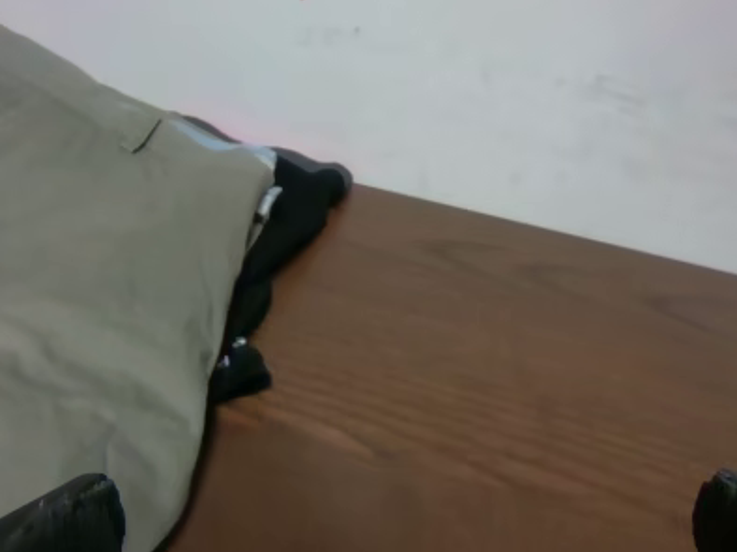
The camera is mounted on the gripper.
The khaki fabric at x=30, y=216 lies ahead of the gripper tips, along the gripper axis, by 26.6 centimetres.
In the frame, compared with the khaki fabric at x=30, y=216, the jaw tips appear lower.
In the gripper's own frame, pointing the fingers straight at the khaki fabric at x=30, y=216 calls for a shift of 22.5 centimetres left and 4.5 centimetres down.
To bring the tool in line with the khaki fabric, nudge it left.
